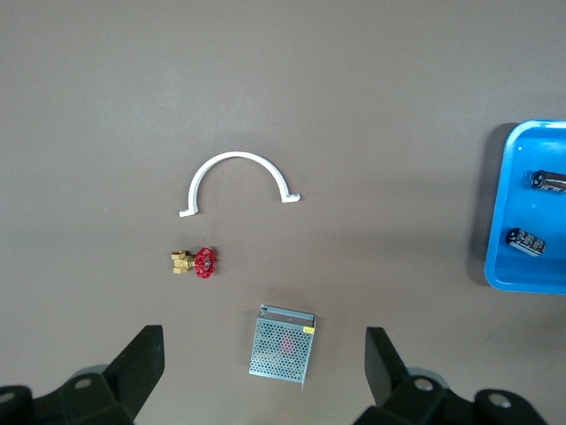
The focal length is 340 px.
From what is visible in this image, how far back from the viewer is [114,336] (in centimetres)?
64.8

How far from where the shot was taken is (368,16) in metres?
0.505

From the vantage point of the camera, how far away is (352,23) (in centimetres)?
50.9

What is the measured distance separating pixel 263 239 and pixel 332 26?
13.80 inches

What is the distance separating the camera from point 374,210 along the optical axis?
1.845ft

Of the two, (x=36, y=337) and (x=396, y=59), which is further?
(x=36, y=337)

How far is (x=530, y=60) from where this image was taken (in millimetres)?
501

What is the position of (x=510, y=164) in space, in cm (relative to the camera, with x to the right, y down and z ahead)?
(33.1, -7.7, 50.0)

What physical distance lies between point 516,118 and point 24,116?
795mm

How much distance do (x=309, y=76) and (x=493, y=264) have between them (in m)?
0.411

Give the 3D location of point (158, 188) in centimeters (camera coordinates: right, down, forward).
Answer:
(-21.7, -4.8, 58.3)

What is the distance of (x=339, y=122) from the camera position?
1.767 ft

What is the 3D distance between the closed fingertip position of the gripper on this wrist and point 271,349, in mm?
461

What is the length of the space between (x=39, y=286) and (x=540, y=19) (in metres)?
0.937

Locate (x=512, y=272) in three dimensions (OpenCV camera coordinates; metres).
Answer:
(0.373, 0.092, 0.559)

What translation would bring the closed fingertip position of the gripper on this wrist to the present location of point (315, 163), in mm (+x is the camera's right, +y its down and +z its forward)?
(58, -148, 390)

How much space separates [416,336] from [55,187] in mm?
687

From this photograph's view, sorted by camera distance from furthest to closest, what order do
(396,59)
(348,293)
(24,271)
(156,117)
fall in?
(24,271) → (348,293) → (156,117) → (396,59)

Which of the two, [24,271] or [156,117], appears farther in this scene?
[24,271]

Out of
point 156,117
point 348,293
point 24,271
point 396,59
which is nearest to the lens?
point 396,59

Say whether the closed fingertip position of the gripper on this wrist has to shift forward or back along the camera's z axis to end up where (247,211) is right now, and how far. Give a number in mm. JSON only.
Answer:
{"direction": "forward", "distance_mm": 415}

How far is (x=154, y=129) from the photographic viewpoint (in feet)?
1.847

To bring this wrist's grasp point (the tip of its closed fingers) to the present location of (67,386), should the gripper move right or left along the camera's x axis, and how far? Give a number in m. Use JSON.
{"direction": "left", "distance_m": 0.056}

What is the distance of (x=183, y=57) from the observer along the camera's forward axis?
536 millimetres

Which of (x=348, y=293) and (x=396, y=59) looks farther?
(x=348, y=293)

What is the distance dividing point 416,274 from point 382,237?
3.40 inches

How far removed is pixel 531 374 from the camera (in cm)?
59.9
